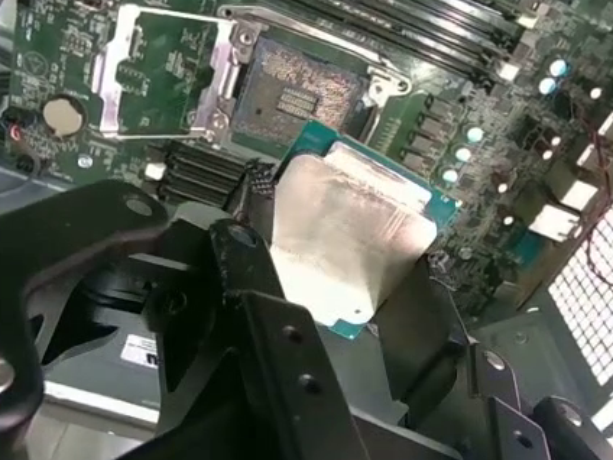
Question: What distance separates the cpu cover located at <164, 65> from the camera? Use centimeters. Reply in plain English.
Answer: The cpu cover located at <164, 65> sits 29.5 centimeters from the camera.

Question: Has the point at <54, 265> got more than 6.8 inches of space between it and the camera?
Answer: no

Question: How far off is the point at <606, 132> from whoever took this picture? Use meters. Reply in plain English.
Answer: The distance between the lens and the point at <606, 132> is 0.296 meters.

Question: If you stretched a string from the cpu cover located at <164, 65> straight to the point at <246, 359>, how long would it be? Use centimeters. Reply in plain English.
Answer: The direct distance between the cpu cover located at <164, 65> and the point at <246, 359> works out to 24.5 centimeters.

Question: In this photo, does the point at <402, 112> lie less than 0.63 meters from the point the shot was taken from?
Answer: yes

